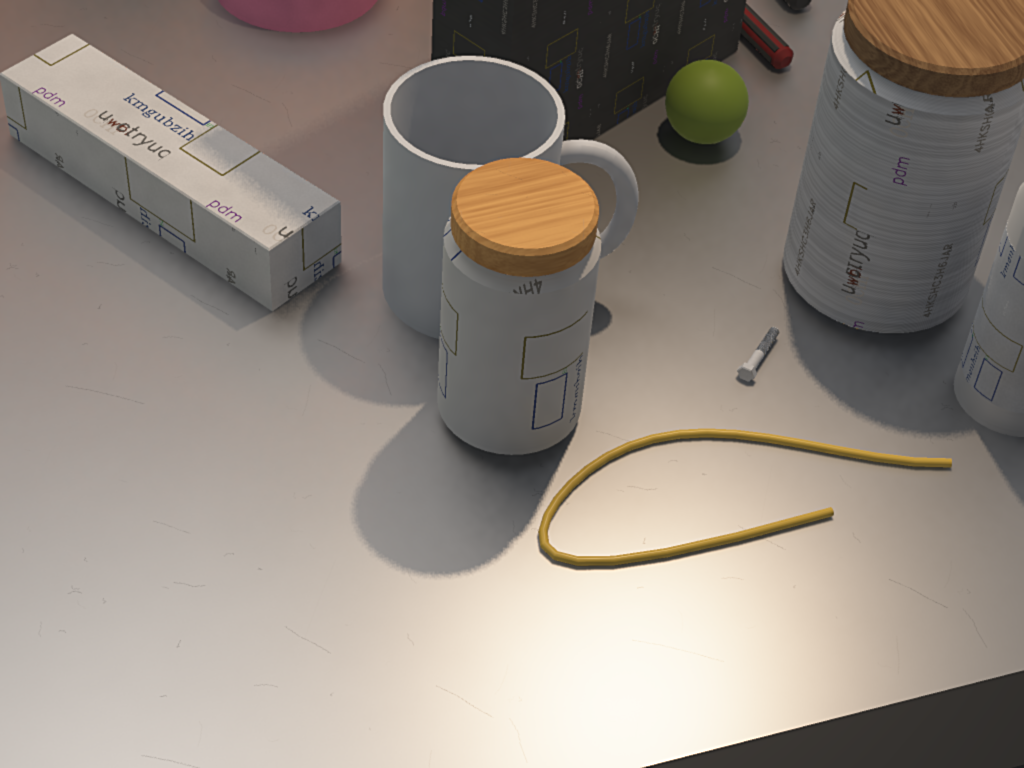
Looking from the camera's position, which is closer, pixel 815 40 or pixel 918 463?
pixel 918 463

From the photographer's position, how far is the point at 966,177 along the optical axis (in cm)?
77.8

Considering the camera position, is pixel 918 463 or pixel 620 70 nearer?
pixel 918 463

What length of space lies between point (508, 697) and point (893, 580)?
0.564 feet

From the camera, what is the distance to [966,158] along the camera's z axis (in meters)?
0.769

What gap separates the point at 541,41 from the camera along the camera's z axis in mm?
853

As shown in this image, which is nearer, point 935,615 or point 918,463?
point 935,615

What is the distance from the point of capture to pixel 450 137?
0.839 m

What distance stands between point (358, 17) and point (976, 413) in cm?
40.9

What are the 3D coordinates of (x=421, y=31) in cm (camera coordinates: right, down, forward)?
(-5.0, -19.4, 99.5)

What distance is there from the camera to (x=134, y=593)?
724mm

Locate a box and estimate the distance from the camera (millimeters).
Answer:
[174,170], 843 millimeters

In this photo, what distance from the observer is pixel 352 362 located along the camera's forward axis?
0.819 meters

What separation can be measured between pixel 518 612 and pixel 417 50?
1.236 ft

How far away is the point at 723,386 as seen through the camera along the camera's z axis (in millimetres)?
822

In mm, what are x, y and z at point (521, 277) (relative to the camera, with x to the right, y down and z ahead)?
(4, -42, 709)

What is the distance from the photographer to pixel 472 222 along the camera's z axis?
70.6 cm

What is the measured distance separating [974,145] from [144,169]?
0.375m
